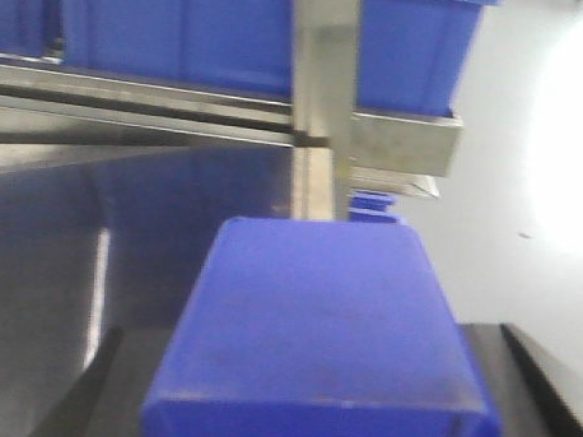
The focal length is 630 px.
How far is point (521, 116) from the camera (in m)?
2.650
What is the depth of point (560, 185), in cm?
216.5
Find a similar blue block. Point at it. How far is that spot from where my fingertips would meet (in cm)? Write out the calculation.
Where the fingertips would meet: pixel (312, 354), depth: about 12.0 cm
Similar blue block: pixel (318, 395), depth: about 7.1 cm
Ahead = object depth - fingertip depth = 7.1 - 12.0 = -4.9 cm
Right of the fingertips: about 0.1 cm
Down from the fingertips: about -0.8 cm
Distance = sqrt(ahead^2 + right^2 + down^2) = sqrt((-4.9)^2 + 0.1^2 + (-0.8)^2) = 5.0 cm
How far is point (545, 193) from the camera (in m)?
2.124
